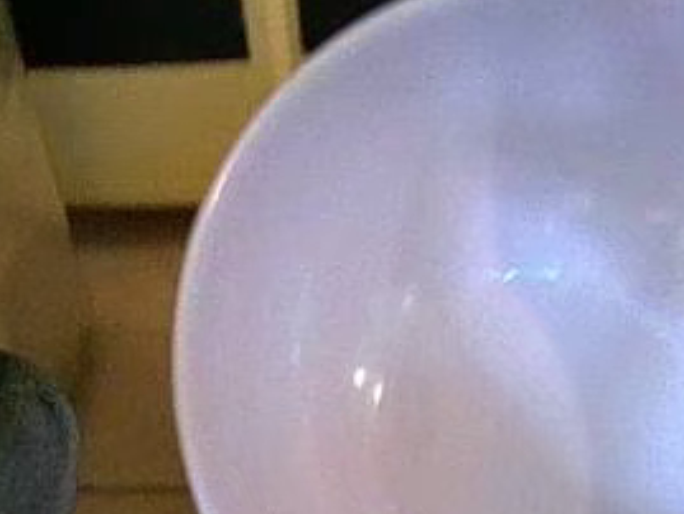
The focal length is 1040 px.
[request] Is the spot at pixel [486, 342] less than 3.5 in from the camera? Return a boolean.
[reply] false
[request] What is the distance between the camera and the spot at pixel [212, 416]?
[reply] approximately 154 mm
